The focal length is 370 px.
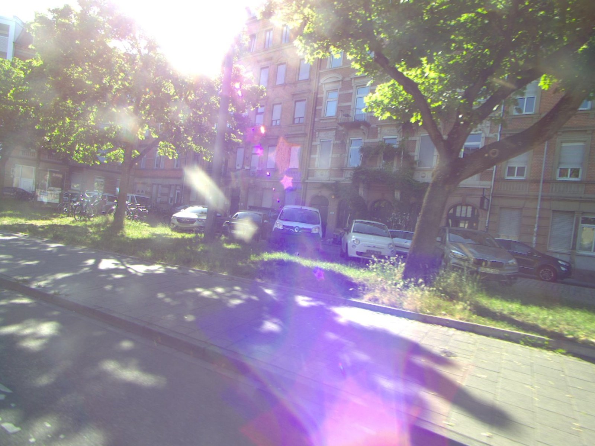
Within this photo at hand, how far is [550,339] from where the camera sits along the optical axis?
5029 millimetres

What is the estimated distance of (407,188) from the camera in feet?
77.4

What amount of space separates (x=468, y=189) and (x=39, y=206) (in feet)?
82.8

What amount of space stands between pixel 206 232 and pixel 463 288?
815 centimetres

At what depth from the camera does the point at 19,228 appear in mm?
11947

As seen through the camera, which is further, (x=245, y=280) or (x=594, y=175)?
(x=594, y=175)

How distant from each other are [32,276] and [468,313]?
7391 millimetres

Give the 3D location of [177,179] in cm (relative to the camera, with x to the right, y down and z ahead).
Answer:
(-1305, -451, 3954)

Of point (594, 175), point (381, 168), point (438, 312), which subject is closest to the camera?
point (438, 312)

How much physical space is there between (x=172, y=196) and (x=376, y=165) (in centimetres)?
2426

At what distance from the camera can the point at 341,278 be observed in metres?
8.00

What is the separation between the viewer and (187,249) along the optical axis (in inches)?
414

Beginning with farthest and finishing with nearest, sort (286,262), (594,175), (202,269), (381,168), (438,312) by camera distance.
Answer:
(381,168)
(594,175)
(286,262)
(202,269)
(438,312)

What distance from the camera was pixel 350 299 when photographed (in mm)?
6581

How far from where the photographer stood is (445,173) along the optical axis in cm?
735

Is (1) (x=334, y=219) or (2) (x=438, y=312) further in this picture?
(1) (x=334, y=219)

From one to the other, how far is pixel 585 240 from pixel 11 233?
24303 millimetres

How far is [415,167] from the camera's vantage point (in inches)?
937

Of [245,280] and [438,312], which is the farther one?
[245,280]

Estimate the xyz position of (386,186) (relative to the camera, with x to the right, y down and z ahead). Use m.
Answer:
(5.55, -2.21, 23.31)

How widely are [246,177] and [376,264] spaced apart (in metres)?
22.8

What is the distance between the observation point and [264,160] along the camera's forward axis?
31.9 metres

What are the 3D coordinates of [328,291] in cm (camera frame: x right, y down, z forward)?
(58, 125, 690)
